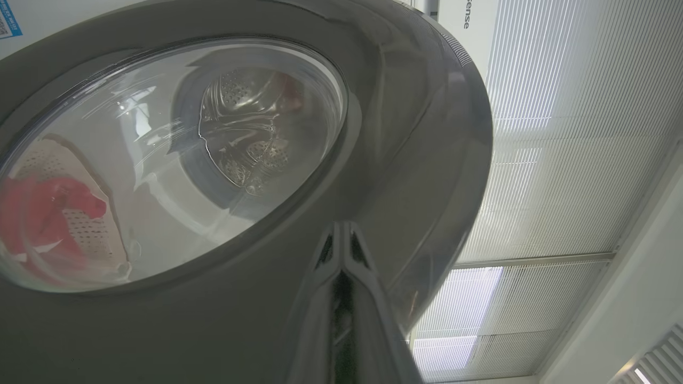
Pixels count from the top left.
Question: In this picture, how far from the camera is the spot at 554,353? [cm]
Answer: The spot at 554,353 appears at a camera distance of 232 centimeters.

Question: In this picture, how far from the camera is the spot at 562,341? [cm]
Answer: The spot at 562,341 appears at a camera distance of 227 centimeters.

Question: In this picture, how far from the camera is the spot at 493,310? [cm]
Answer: The spot at 493,310 appears at a camera distance of 214 centimeters.

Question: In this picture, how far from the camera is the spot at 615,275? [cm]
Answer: The spot at 615,275 appears at a camera distance of 189 centimeters.

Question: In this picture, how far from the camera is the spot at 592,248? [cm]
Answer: The spot at 592,248 appears at a camera distance of 188 centimeters.

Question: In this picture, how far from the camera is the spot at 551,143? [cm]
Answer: The spot at 551,143 appears at a camera distance of 155 centimeters.

